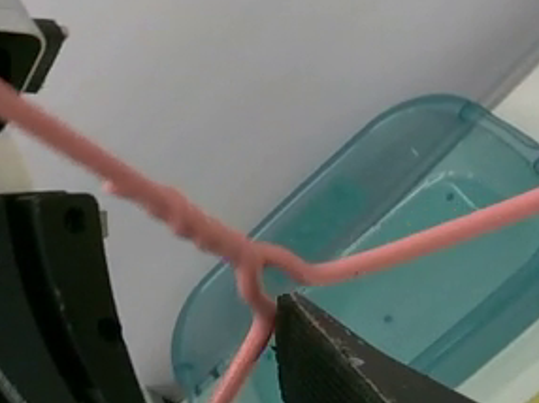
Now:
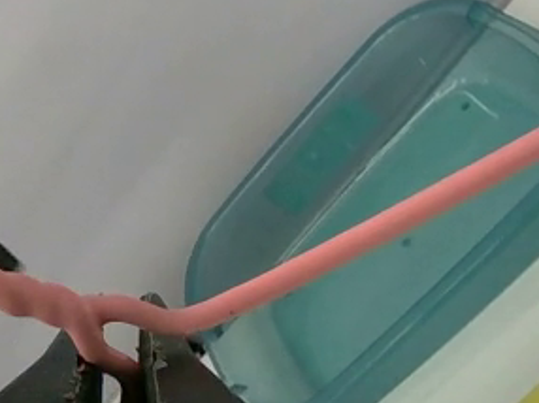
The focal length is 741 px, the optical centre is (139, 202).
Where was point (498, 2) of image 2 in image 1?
[487, 104]
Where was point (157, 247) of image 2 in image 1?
[146, 302]
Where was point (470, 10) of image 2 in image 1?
[461, 108]
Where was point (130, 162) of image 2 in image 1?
[131, 217]
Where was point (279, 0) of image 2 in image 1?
[287, 81]
